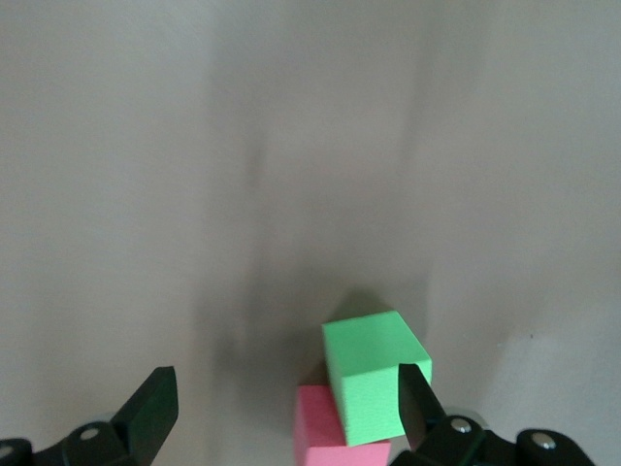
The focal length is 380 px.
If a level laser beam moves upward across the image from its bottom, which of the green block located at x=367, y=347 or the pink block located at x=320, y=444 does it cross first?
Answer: The pink block.
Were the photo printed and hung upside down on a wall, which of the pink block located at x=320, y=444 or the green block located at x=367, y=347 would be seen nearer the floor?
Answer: The green block.
